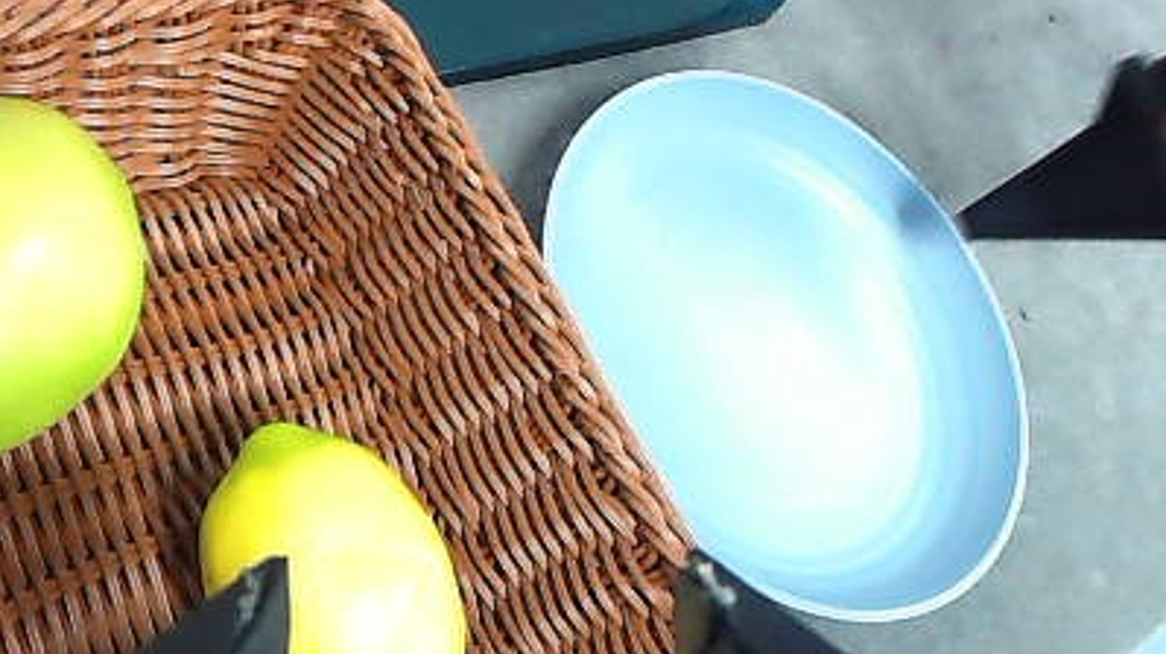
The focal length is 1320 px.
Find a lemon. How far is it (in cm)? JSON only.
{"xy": [378, 614], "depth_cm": 29.4}
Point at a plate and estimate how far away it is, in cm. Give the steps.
Pixel: (787, 308)
Opposite edges: (657, 79), (948, 600)
Apparent span = √((948 − 657)² + (600 − 79)²) = 597 px
Actual span ≈ 20.3 cm
Depth = focal length × actual span / apparent span = 1320 × 20.3 / 597 = 44.9 cm
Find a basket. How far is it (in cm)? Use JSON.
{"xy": [352, 284], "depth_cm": 38.5}
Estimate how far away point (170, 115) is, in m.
0.37
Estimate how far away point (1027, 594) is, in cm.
48.8
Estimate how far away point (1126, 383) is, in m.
0.57
